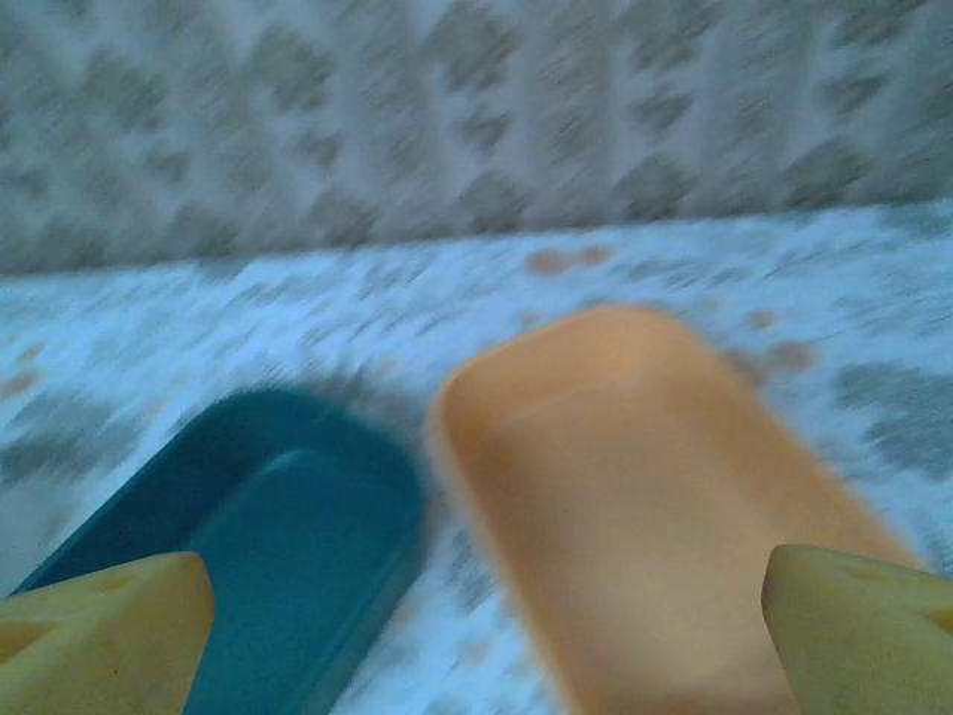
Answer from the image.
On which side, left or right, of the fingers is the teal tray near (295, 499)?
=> Left.
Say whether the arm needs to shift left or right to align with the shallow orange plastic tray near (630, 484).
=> Right.
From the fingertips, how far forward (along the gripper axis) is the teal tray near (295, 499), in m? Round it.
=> Roughly 0.23m.
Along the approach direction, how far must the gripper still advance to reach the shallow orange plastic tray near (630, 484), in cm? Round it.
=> Roughly 21cm.
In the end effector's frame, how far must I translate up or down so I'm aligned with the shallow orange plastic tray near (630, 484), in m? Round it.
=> 0.15m down.
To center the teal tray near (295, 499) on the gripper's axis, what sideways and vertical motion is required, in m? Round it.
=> 0.12m left, 0.17m down.
